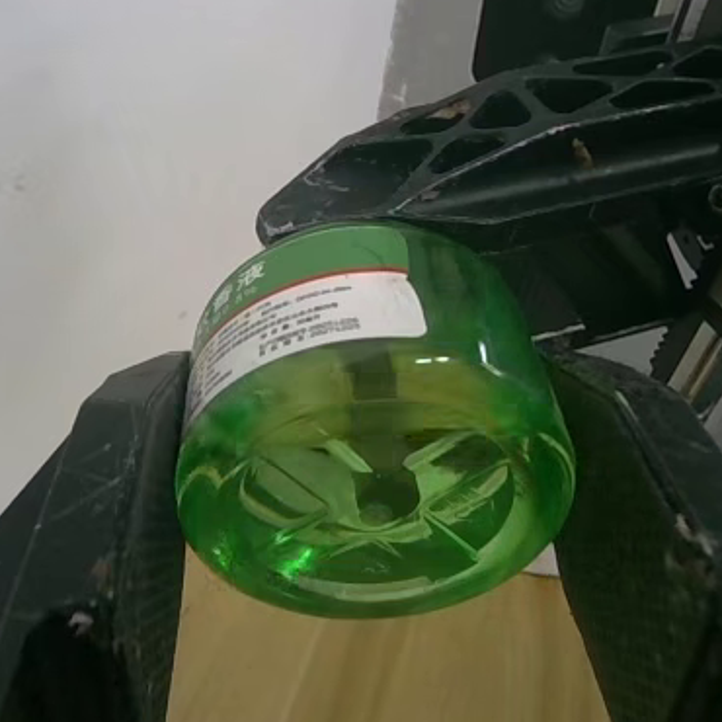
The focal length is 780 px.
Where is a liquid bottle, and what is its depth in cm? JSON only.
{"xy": [373, 465], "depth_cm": 7.6}
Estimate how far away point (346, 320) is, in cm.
7.4
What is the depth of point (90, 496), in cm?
6.6
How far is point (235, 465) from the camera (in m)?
0.074
